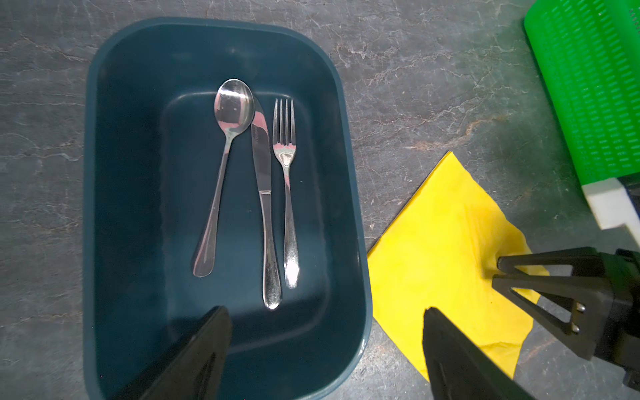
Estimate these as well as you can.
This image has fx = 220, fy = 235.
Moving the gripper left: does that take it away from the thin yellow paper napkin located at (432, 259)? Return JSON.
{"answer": true}
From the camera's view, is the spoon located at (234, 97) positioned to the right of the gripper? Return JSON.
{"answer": false}
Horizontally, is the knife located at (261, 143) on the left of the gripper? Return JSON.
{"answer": true}
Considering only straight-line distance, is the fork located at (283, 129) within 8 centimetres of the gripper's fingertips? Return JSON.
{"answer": false}
